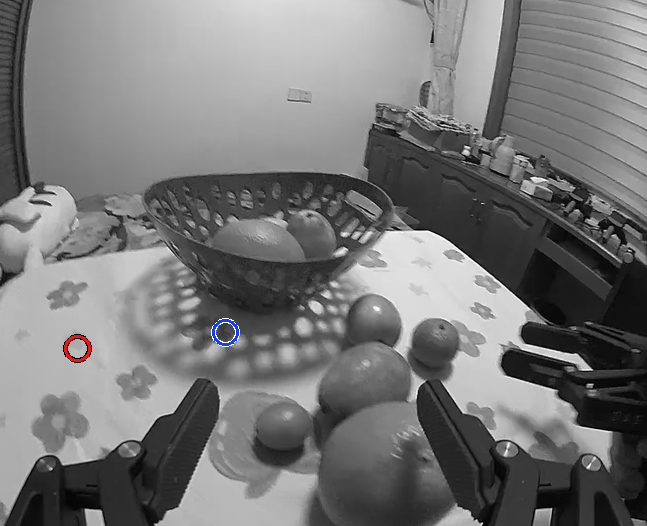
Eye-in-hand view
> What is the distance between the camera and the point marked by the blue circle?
Approximately 27.3 cm
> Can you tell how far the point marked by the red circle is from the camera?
Approximately 21.7 cm
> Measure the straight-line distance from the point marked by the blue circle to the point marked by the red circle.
Approximately 14.4 cm
